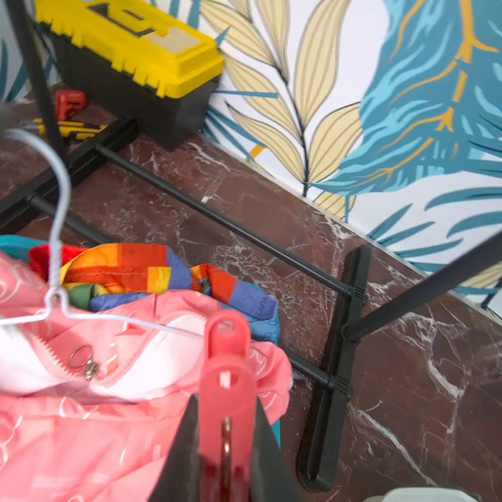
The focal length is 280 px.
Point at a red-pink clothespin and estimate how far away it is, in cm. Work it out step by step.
Pixel: (227, 393)
Endpoints: (198, 405), (255, 405)
Size in pixels = 255 − 198 = 57 px
Physical size ≈ 1.4 cm
Depth = focal length × physical size ÷ size in pixels = 280 × 1.4 ÷ 57 = 6.9 cm
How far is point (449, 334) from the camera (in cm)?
53.0
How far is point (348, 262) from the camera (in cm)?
55.1
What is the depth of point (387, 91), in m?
0.486
